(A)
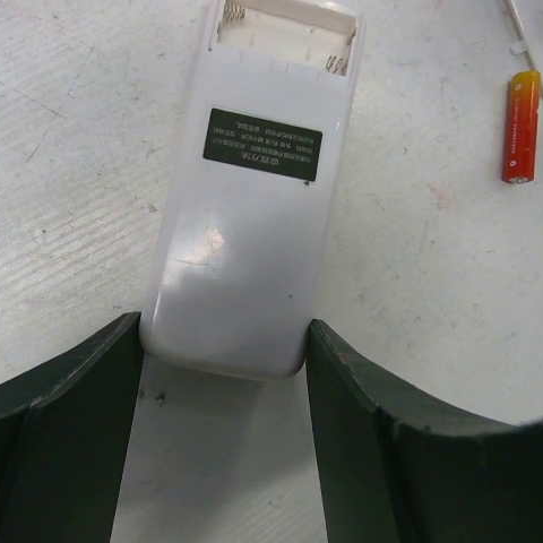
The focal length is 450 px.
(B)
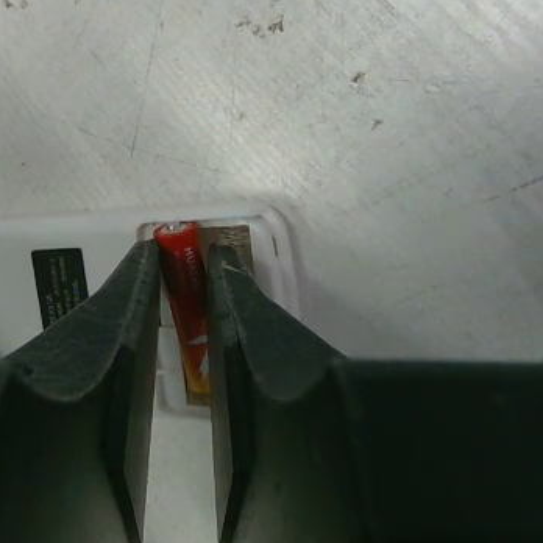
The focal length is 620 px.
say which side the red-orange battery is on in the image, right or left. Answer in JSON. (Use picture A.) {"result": "right"}
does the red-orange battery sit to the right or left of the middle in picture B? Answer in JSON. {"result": "left"}
